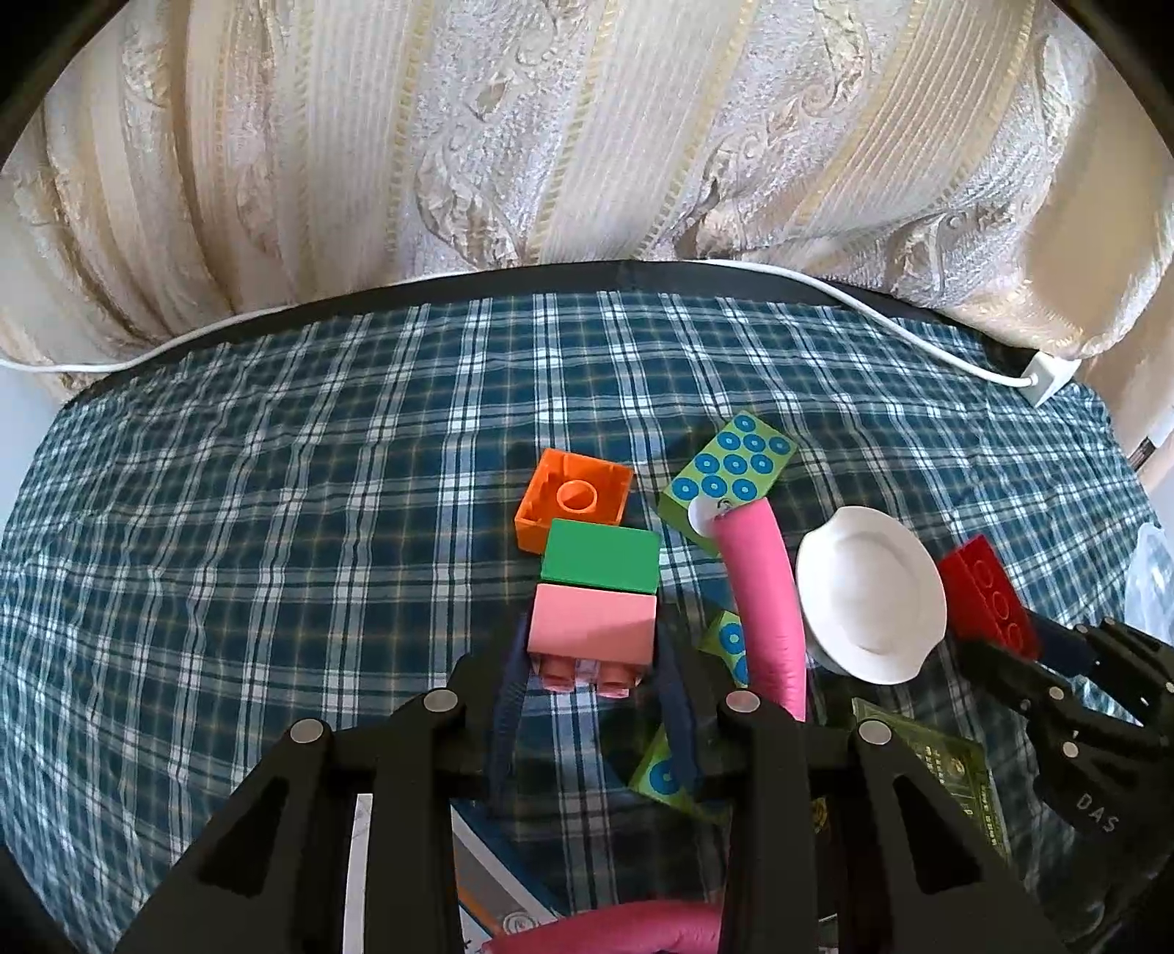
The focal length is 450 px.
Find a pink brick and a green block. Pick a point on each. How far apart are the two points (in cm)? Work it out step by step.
Pink brick: pixel (580, 624), depth ~ 10.9 cm
Green block: pixel (585, 555), depth ~ 12.2 cm
Offset in the image plane ~ 1.6 cm
Depth offset = 12.2 - 10.9 = 1.3 cm
Straight-line distance = sqrt(offset in the image plane**2 + depth offset**2) = sqrt(1.6**2 + 1.3**2) = 2.1 cm
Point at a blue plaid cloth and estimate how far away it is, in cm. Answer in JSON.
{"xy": [250, 538], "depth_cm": 15.1}
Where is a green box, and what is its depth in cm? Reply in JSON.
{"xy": [739, 465], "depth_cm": 16.3}
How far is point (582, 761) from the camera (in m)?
0.117
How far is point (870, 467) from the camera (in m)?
0.185
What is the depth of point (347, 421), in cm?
19.0
